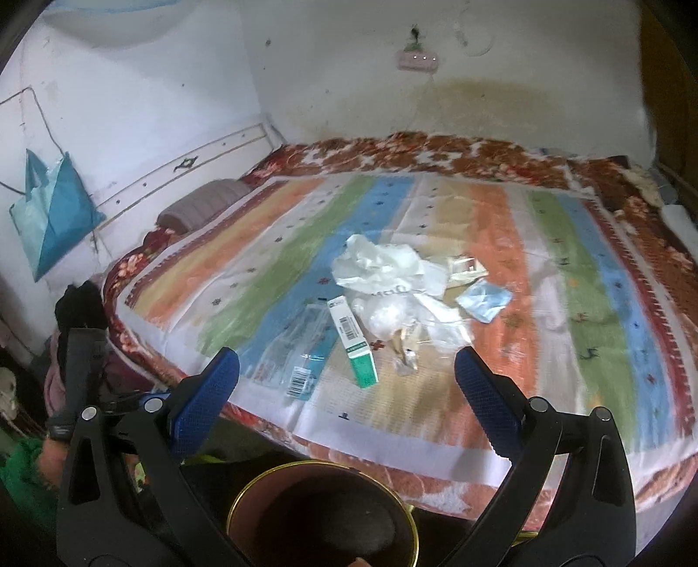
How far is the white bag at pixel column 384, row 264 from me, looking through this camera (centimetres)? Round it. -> 33
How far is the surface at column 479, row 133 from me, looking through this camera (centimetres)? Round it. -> 98
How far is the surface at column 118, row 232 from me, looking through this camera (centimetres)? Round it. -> 79
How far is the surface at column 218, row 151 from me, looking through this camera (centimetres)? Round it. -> 119
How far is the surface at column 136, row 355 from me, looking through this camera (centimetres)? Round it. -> 64
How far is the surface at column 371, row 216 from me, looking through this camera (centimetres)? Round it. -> 69
